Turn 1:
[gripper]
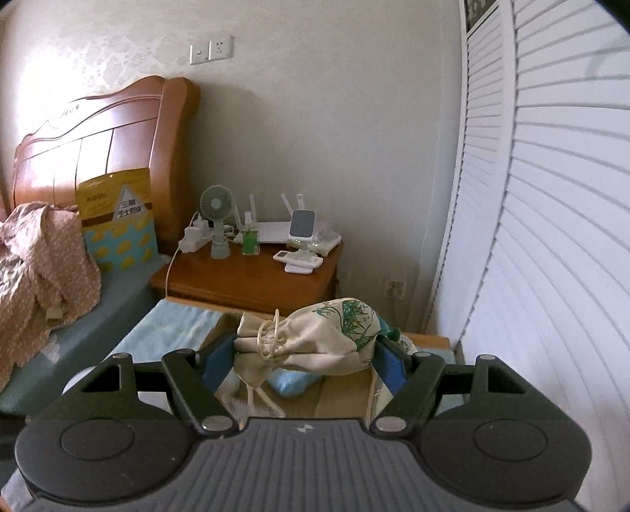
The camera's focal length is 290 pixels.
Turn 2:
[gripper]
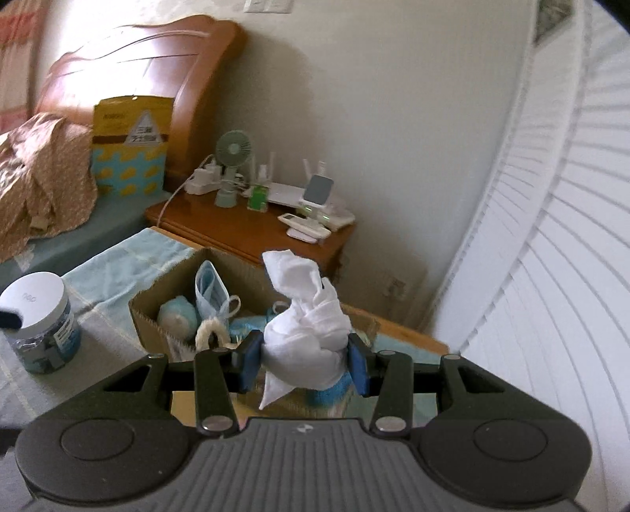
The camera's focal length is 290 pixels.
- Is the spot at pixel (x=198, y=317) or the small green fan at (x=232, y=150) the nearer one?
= spot at pixel (x=198, y=317)
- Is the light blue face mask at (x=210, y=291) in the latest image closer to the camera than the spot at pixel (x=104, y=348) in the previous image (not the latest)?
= yep
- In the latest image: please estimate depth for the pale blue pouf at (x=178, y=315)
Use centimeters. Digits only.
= 26.7
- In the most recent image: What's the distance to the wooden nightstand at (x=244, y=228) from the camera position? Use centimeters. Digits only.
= 69.8
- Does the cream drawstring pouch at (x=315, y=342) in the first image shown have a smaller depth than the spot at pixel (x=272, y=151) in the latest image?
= yep
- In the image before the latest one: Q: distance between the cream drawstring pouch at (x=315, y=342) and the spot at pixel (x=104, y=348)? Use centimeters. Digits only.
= 75.5
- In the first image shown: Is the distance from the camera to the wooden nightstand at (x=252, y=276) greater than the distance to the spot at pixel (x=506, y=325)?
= yep
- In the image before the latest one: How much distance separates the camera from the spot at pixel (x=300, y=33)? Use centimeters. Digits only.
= 73.9
